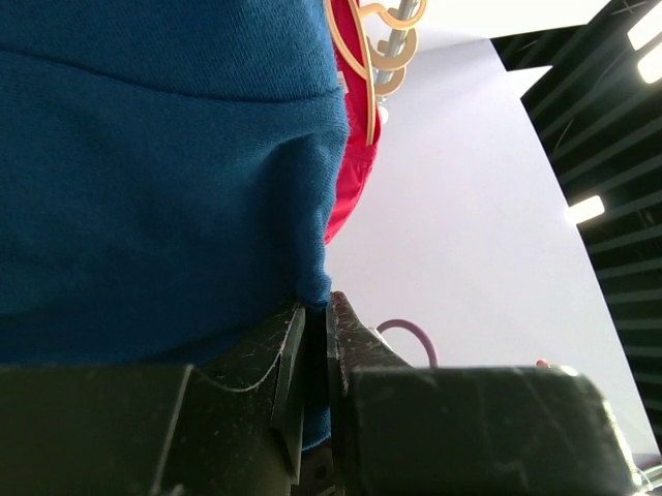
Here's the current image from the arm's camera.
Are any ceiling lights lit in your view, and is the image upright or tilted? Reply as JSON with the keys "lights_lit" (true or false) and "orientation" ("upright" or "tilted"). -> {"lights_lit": true, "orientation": "tilted"}
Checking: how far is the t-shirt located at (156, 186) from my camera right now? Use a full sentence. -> From the viewpoint of this photo, the t-shirt located at (156, 186) is 11.0 centimetres away.
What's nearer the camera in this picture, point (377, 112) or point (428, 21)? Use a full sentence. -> For point (377, 112) versus point (428, 21), closer to the camera is point (377, 112).
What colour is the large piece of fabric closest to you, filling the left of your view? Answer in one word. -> Blue
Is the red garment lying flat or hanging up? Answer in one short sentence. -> The red garment is hanging up.
